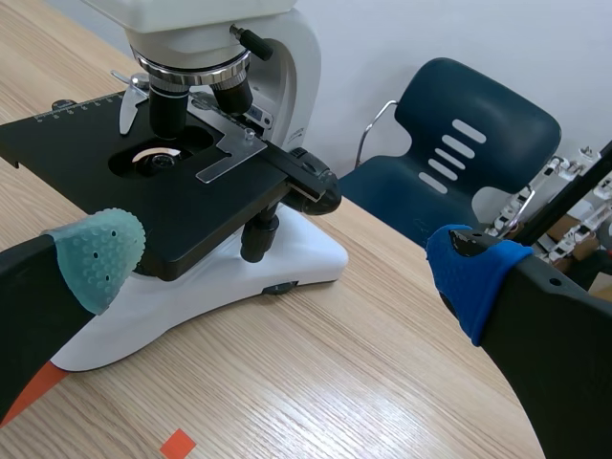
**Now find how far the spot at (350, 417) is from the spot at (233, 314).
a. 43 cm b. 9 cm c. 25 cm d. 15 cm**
d

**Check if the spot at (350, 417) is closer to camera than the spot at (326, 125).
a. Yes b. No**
a

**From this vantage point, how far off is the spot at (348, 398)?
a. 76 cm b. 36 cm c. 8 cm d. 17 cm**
b

